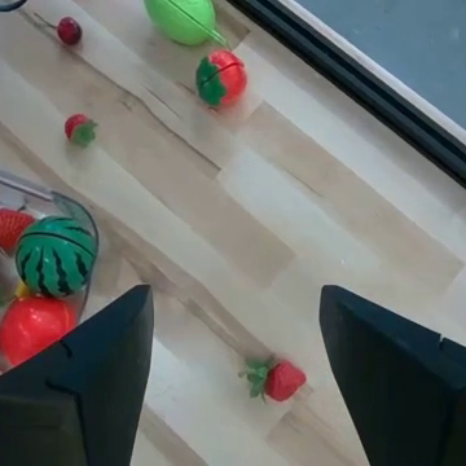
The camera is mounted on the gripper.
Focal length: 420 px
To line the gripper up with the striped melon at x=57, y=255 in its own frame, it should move 11.9 cm left and 6.8 cm down.
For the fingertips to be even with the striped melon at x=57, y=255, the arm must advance 18.2 cm.
